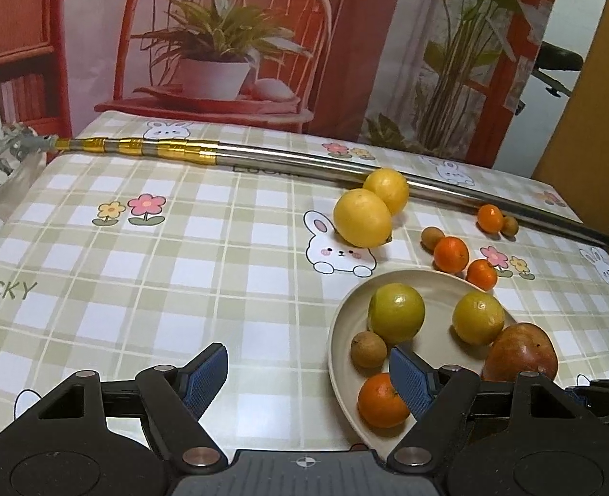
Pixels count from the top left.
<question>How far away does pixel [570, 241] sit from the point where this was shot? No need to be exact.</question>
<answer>49 cm</answer>
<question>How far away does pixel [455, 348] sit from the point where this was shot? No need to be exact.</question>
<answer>29 cm</answer>
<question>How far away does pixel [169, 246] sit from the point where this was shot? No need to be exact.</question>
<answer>32 cm</answer>
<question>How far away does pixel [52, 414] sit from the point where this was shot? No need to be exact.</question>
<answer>7 cm</answer>
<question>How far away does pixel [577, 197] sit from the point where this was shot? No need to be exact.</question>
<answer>63 cm</answer>
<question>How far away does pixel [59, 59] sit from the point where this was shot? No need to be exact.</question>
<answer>53 cm</answer>
